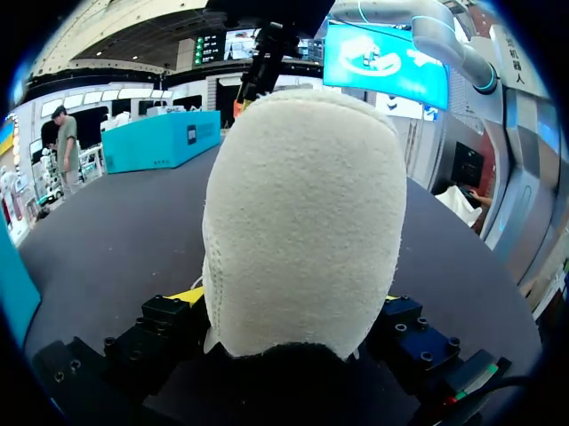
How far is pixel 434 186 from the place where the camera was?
1.456 metres

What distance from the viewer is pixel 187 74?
387.1cm

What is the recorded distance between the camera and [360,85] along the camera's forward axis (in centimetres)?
109.7

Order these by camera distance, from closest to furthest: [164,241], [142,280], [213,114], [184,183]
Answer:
[142,280], [164,241], [184,183], [213,114]

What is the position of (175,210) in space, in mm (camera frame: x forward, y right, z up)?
(227, -146, 9)

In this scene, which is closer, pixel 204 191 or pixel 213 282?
pixel 213 282

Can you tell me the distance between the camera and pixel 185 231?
0.191 m

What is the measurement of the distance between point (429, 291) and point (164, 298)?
0.673ft

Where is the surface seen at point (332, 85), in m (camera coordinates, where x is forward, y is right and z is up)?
(1.235, 0.407, 1.088)

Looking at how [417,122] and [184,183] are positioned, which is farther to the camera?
[417,122]

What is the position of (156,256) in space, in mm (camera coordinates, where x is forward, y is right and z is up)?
(151, -122, -38)

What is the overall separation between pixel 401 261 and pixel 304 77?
5.475 metres

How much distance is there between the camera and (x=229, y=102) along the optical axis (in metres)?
4.446

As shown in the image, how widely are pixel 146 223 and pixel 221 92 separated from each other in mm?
5642

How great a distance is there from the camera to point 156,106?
3987mm

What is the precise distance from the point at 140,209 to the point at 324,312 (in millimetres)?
289

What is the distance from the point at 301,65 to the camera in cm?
387.7

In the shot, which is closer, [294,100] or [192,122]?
[294,100]

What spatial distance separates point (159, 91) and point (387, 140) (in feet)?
22.140

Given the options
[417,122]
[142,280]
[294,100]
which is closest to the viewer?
[294,100]

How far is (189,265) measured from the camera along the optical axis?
0.485 ft

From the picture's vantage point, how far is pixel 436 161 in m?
1.334

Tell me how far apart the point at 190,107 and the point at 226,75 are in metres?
1.363
